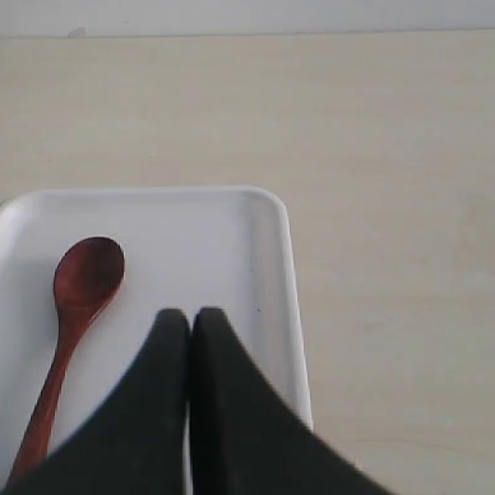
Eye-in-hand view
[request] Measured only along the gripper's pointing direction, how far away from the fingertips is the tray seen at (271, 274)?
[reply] 0.228 m
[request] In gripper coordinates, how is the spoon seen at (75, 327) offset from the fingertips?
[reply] Left: 0.063 m, down: 0.119 m, forward: 0.190 m
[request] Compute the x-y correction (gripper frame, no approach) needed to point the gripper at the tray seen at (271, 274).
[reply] Right: 0.047 m, down: 0.109 m
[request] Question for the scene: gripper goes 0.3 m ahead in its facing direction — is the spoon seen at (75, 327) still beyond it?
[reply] No
